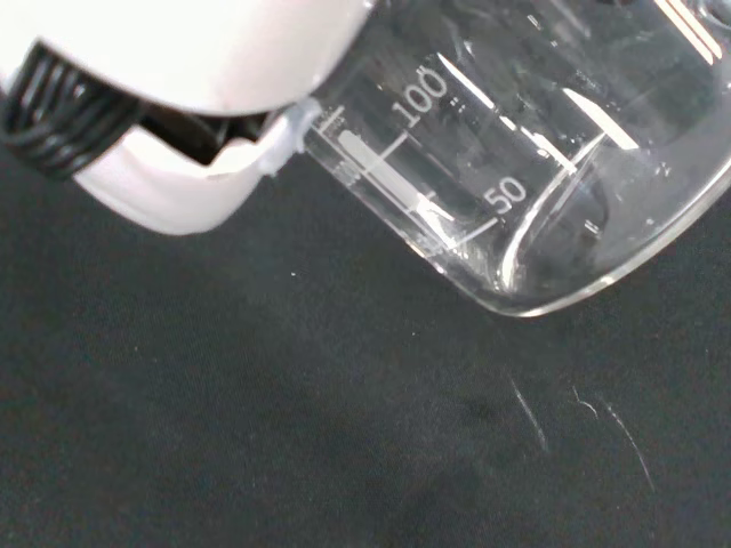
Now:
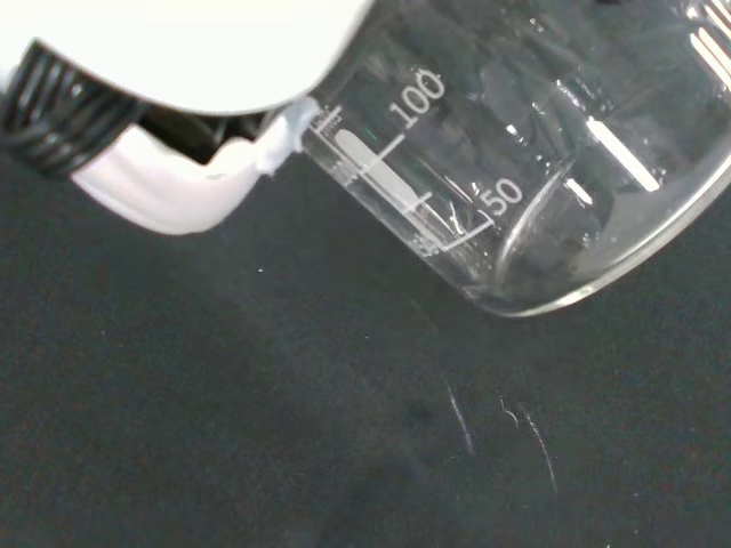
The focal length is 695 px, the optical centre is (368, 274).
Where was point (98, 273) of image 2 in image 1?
[128, 289]
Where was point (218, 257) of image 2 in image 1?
[248, 263]
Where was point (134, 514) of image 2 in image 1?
[180, 535]
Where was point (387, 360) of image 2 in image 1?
[439, 355]
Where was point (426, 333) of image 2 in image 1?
[480, 324]
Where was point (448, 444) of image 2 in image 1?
[518, 443]
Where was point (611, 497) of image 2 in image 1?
[720, 490]
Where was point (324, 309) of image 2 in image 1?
[365, 307]
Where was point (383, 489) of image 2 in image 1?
[449, 496]
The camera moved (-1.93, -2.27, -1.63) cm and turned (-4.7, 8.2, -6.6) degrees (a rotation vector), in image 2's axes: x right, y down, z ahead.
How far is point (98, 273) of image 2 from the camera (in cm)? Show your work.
In image 1: (128, 289)
Lens distortion: small
Without the rotation = (128, 289) rotated by (4.7, -8.2, 6.6) degrees = (12, 196)
Disparity in x = 12 - 98 = -86 px
Pixels from centre = 12 - 368 = -356 px
Depth = (focal length · move right - pixels from centre · move ahead) / disparity = (695 · (-1.93) - (-356) · (-1.63)) / (-86) = (-1341.35 - 580.28) / (-86) = -1921.63 / (-86) = 22.3 cm
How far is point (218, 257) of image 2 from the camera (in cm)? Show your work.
In image 1: (248, 263)
Lens distortion: small
Without the rotation = (248, 263) rotated by (4.7, -8.2, 6.6) degrees = (147, 184)
Disparity in y = 184 - 257 = -73 px
Pixels from centre = 184 - 274 = -90 px
Depth = (focal length · move down - pixels from centre · move ahead) / disparity = (695 · (-2.27) - (-90) · (-1.63)) / (-73) = (-1577.65 - 146.7) / (-73) = -1724.35 / (-73) = 23.6 cm
